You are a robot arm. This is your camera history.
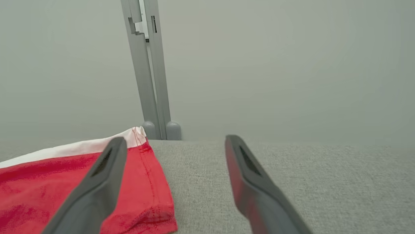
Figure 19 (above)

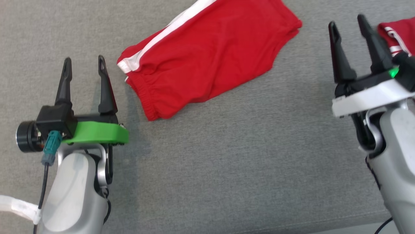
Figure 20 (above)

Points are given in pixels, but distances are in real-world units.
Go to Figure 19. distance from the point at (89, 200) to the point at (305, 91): 576 millimetres
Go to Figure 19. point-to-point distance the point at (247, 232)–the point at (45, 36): 634 millimetres
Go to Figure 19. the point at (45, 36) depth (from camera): 564 millimetres
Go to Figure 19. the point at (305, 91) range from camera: 584 millimetres
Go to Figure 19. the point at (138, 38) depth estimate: 555 millimetres
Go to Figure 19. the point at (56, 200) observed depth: 208 millimetres
